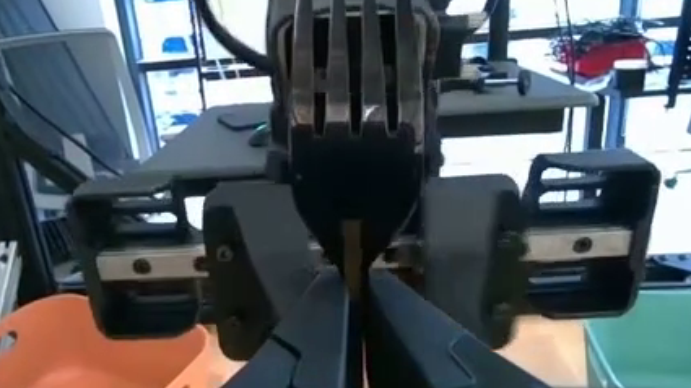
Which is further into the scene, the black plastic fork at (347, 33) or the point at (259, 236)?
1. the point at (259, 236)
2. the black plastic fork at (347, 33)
1.

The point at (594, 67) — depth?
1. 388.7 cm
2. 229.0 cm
2.

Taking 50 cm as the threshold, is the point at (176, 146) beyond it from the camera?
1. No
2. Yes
2.

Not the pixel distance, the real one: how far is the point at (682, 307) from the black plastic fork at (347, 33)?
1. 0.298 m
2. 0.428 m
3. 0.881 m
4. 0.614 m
2.

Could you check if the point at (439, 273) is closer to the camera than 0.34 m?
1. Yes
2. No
1.

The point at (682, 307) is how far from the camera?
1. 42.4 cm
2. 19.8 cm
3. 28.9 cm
1.

